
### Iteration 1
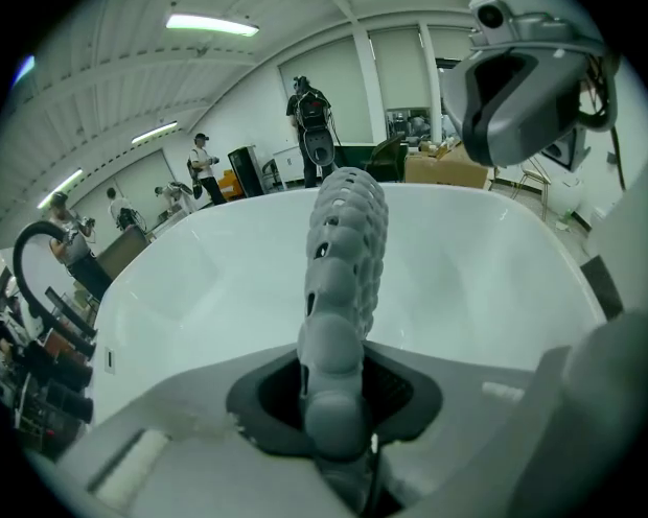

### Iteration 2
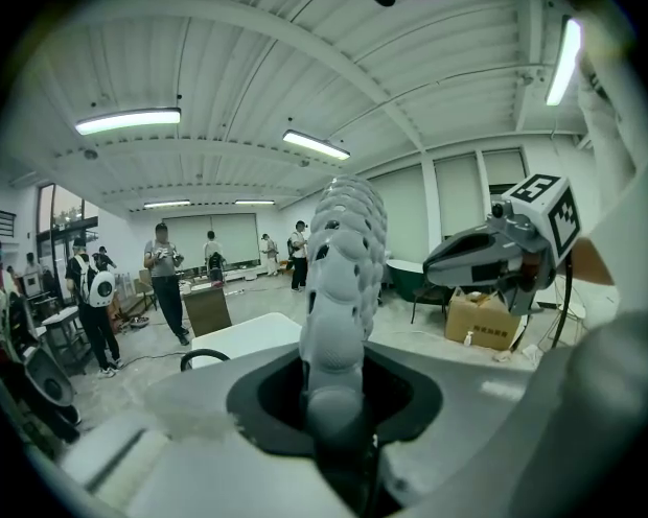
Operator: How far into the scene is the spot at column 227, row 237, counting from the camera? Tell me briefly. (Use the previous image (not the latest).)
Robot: Maybe 788 millimeters.
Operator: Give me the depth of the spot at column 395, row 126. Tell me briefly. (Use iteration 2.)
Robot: Maybe 1886 millimeters.
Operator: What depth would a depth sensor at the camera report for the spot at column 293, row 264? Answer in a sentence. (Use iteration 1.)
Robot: Its depth is about 651 millimeters.
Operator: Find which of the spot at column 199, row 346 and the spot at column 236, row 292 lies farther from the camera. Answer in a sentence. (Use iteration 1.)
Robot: The spot at column 236, row 292 is further.
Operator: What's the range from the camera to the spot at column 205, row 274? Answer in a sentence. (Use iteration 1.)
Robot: It's 856 millimeters away.
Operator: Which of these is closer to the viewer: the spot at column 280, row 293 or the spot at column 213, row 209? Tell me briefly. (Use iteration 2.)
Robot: The spot at column 280, row 293, it seems.
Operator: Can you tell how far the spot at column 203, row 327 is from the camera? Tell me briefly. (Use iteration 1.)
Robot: About 675 millimeters from the camera.
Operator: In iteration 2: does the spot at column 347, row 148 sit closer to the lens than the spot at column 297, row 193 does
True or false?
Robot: true
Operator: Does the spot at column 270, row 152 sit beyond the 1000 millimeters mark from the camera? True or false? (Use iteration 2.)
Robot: true
